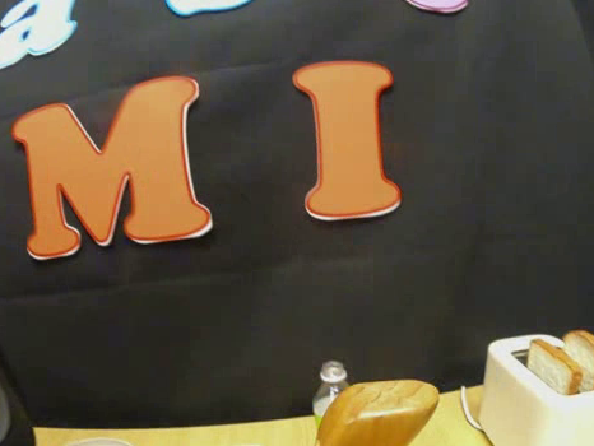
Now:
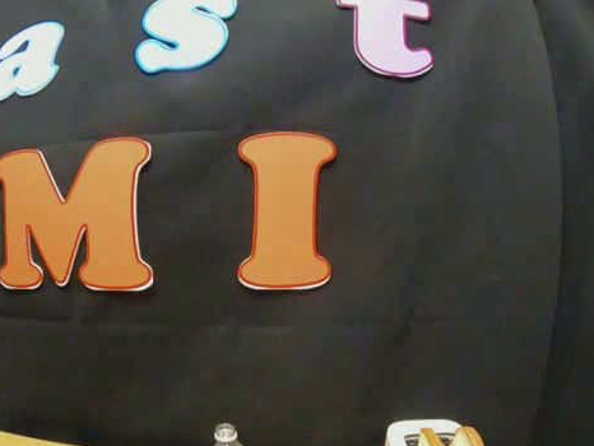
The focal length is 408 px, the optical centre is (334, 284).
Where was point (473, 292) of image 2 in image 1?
[536, 213]
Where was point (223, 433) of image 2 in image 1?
[331, 373]
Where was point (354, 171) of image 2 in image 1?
[410, 97]
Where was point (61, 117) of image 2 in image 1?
[86, 70]
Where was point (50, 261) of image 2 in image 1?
[88, 220]
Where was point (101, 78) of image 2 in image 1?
[128, 27]
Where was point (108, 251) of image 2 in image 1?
[158, 197]
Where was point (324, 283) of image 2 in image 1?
[395, 208]
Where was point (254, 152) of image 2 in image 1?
[310, 81]
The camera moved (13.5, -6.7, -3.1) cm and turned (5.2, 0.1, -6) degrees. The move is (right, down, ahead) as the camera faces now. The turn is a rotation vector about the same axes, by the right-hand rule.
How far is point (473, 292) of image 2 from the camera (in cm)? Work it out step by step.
Match in image 1: (536, 213)
Lens distortion: too large to triangulate
Estimated depth ≈ 76.2 cm
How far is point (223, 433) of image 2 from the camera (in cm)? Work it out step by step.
Match in image 1: (331, 373)
Lens distortion: too large to triangulate
Estimated depth ≈ 51.2 cm
